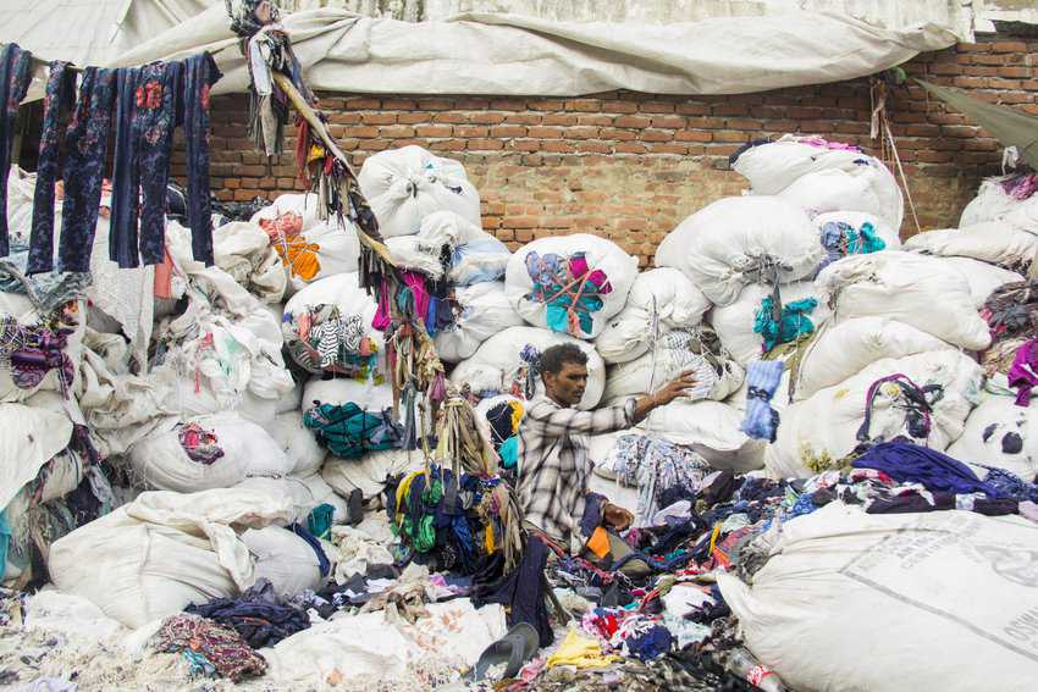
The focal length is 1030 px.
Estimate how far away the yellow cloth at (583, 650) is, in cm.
337.5
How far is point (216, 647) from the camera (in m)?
3.354
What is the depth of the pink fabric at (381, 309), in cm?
392.4
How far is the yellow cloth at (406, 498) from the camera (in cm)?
437.9
